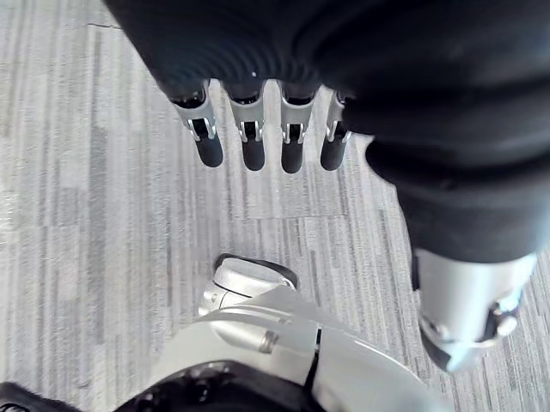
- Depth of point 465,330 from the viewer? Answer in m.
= 0.121
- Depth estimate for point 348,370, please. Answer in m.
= 0.129
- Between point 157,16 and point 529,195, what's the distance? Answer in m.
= 0.102
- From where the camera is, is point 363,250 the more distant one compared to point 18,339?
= yes
